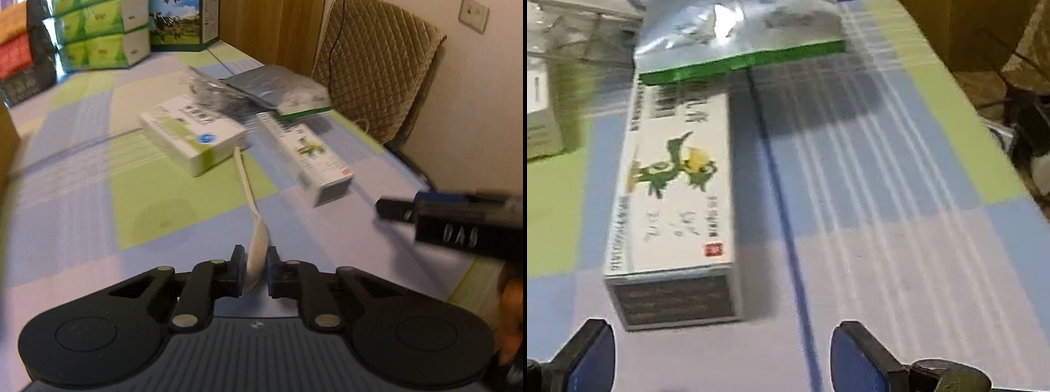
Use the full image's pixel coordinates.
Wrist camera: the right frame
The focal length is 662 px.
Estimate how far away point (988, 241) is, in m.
0.213
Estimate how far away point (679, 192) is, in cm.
21.3
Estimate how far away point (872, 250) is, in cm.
21.9
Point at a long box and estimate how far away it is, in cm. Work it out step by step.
Pixel: (675, 200)
Edges: (613, 206), (732, 201)
Size in the image = √((732 − 613)² + (206 − 201)²) = 119 px
Real size ≈ 3.9 cm
Depth = focal length × real size / size in the image = 662 × 3.9 / 119 = 21.7 cm
